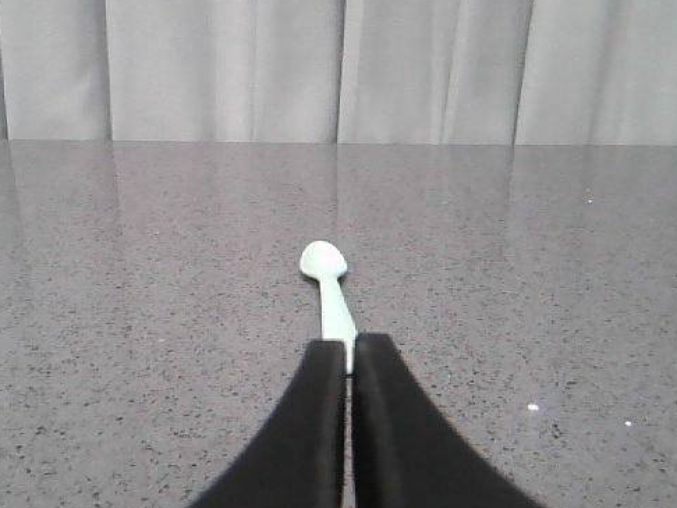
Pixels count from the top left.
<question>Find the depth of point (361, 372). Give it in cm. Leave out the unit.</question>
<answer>10.4</answer>
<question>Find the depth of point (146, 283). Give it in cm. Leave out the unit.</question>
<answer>46.3</answer>
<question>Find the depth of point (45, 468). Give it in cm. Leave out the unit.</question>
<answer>29.7</answer>
